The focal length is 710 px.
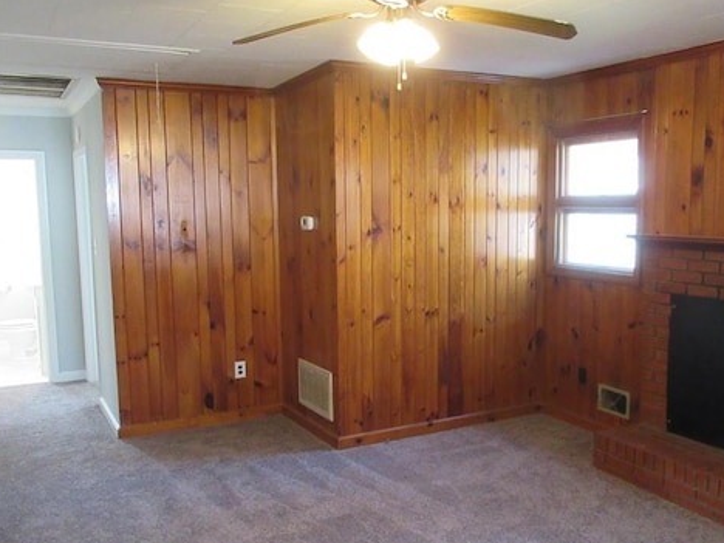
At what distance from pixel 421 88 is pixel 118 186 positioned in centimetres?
204

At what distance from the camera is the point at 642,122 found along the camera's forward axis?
418 cm

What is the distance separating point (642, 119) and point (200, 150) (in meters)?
2.85

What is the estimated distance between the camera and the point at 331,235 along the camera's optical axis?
4.34m

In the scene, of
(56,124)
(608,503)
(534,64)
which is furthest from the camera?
(56,124)

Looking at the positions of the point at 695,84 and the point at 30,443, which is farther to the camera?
the point at 30,443

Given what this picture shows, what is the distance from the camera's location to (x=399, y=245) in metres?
4.51

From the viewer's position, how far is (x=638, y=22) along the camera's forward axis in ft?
10.7

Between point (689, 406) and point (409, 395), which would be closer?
point (689, 406)

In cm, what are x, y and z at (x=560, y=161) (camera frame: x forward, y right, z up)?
(491, 138, 76)

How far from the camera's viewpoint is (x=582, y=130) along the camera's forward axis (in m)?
4.65

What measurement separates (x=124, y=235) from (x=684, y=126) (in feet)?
11.4

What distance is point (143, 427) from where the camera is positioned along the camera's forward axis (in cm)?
480

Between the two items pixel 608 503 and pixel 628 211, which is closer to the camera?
pixel 608 503

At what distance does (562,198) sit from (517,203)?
1.01 feet

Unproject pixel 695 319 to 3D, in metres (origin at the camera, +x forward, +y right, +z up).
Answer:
(3.81, 1.83, -0.26)

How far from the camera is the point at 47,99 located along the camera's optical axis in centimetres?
575

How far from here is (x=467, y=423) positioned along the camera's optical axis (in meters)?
4.81

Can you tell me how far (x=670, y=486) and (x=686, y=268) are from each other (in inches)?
47.0

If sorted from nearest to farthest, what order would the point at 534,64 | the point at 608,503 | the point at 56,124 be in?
1. the point at 608,503
2. the point at 534,64
3. the point at 56,124

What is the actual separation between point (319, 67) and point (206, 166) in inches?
45.0

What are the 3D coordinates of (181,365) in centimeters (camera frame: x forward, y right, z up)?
(492, -124, -65)

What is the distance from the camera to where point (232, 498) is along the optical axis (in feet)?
12.2
